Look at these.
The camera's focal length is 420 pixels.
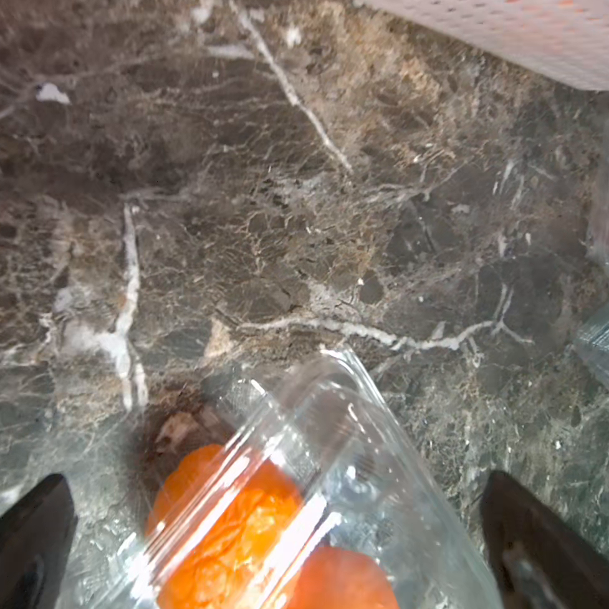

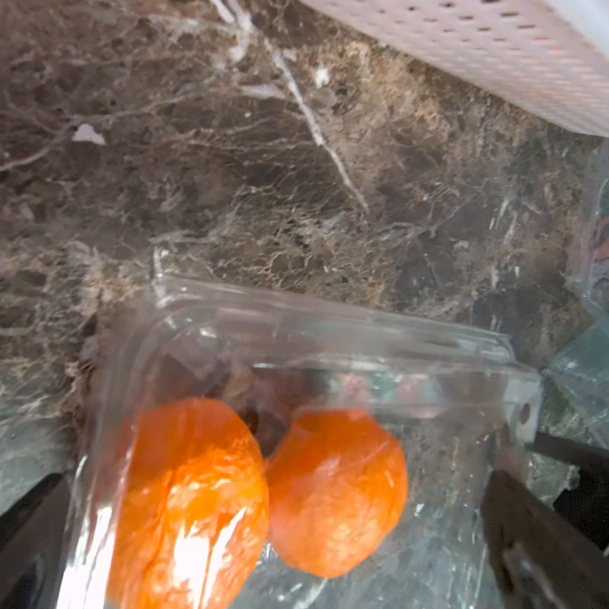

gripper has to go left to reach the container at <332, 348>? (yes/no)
No
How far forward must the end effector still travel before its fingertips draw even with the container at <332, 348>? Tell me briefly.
The container at <332, 348>: 4 inches.
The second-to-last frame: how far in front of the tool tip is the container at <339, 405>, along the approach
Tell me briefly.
The container at <339, 405>: 4 inches.
